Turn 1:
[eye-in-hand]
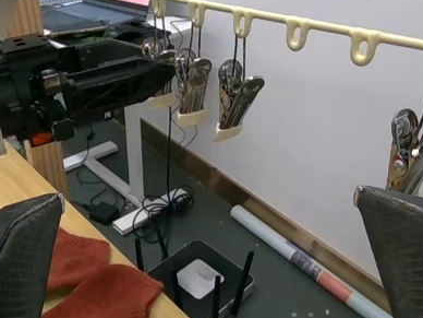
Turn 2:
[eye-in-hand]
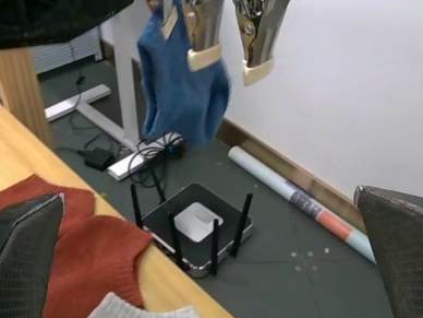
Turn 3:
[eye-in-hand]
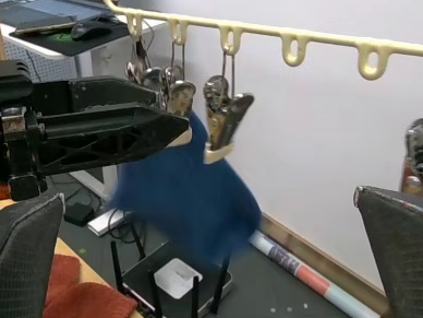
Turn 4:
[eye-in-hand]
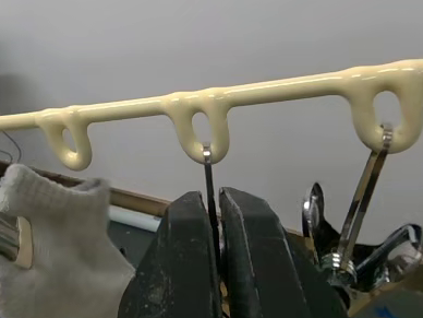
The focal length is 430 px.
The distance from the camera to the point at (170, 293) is 6.4 cm.
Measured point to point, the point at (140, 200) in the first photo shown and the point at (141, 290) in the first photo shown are 101.6 cm apart.
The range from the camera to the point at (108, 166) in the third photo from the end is 131.7 cm.
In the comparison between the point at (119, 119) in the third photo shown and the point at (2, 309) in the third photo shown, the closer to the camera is the point at (2, 309) in the third photo shown.
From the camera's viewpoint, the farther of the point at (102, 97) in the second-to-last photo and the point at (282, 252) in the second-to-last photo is the point at (282, 252) in the second-to-last photo.
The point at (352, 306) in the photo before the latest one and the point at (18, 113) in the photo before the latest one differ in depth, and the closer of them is the point at (18, 113) in the photo before the latest one.
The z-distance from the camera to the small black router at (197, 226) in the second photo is 110.7 cm.
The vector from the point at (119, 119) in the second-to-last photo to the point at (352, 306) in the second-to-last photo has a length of 107.3 cm.
